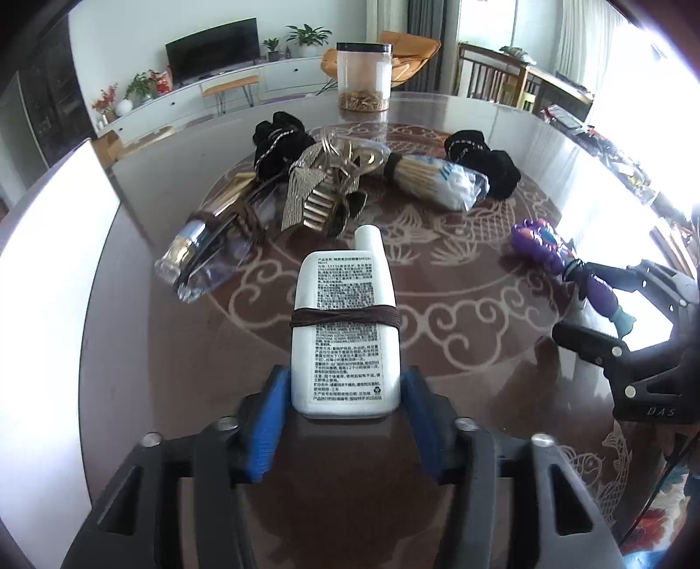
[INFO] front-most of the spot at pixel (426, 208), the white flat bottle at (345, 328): The white flat bottle at (345, 328).
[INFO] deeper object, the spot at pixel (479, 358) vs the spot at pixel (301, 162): The spot at pixel (301, 162).
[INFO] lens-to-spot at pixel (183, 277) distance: 6.2 inches.
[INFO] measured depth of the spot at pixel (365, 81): 11.6 inches.
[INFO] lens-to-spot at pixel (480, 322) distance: 5.9 inches.
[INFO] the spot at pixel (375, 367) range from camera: 4.3 inches.
